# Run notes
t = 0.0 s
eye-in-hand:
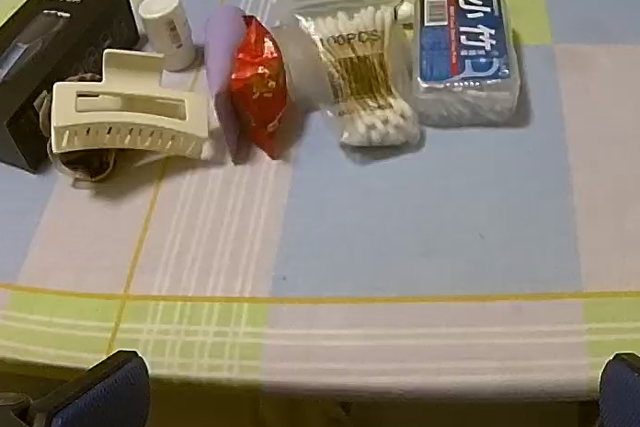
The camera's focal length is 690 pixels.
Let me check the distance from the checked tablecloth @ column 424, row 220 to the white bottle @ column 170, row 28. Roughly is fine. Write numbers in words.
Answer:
One hundred ninety-eight millimetres.
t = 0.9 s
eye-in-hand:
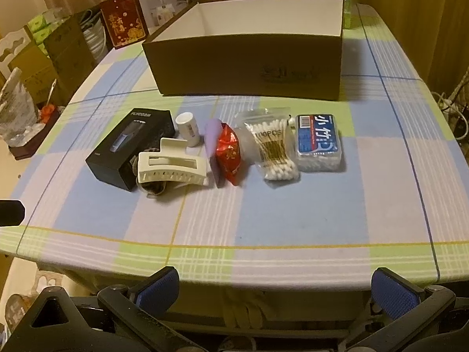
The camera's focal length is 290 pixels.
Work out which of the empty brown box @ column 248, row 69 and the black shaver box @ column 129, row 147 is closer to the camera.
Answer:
The black shaver box.
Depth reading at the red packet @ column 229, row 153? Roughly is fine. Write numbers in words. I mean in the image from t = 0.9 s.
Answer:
Three hundred forty-five millimetres.
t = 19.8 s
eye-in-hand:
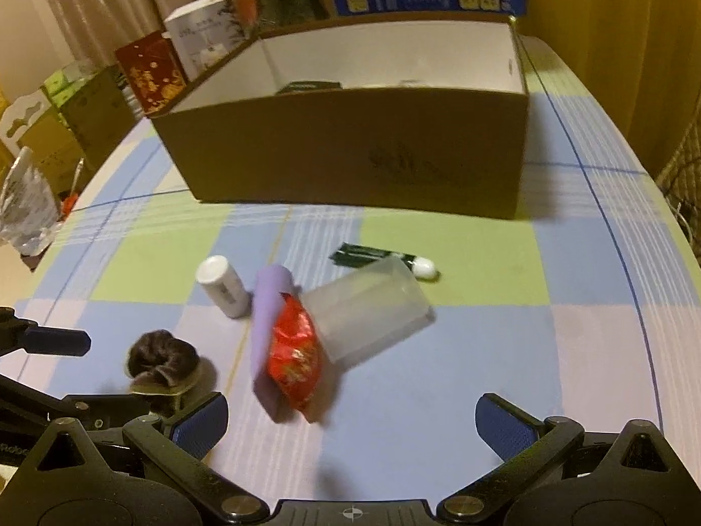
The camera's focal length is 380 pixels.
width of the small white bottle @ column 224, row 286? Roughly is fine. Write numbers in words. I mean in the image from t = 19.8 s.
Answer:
Twenty-seven millimetres.
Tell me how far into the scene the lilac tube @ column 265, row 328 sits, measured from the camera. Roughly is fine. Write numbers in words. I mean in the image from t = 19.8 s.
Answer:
Two hundred thirty-five millimetres.
